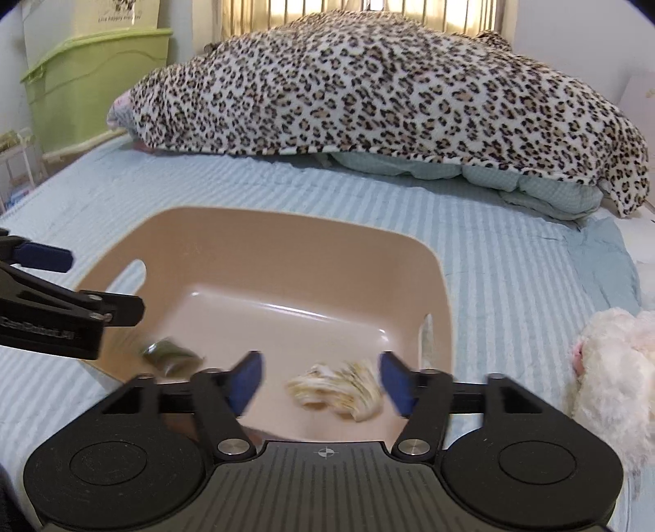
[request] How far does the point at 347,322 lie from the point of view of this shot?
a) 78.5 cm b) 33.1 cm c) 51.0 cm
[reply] b) 33.1 cm
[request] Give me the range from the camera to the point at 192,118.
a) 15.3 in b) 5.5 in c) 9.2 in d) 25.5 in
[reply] d) 25.5 in
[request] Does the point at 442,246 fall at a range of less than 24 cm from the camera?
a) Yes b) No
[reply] b) No
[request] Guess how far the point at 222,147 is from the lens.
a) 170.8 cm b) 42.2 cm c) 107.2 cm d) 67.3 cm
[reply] d) 67.3 cm
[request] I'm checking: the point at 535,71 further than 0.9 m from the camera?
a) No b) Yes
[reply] a) No
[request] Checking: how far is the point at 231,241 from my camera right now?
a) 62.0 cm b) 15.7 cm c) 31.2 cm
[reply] c) 31.2 cm
